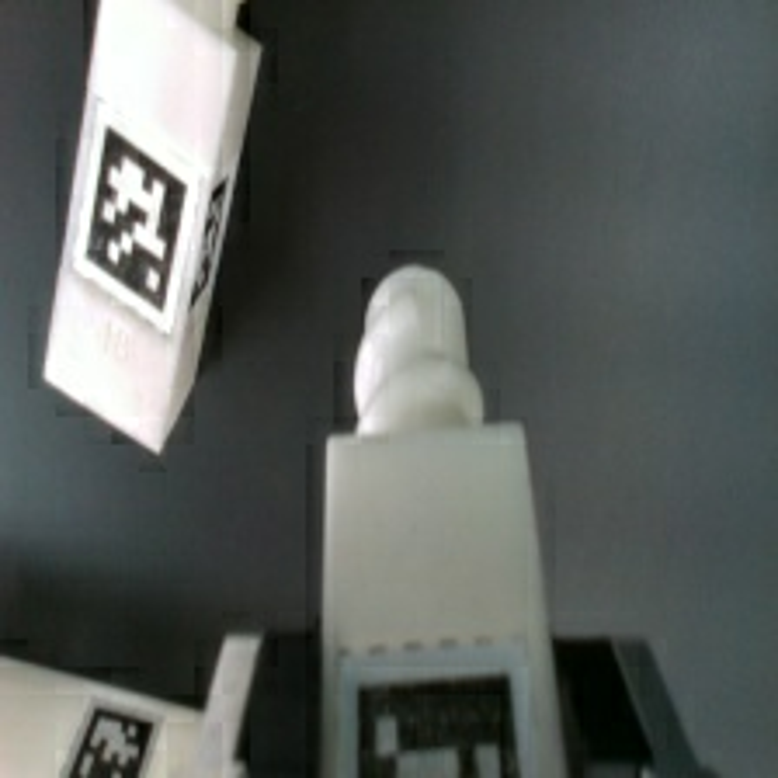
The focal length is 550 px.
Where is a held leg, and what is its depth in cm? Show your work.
Location: (435, 522)
Opposite edges: (328, 522), (536, 522)
Size in the image = 536 - 328 = 208 px
Real size ≈ 2.8 cm
Distance = focal length · real size / size in the image = 550 · 2.8 / 208 = 7.4 cm
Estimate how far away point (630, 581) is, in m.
0.19
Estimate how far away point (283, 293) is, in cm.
16.8
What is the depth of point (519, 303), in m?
0.17
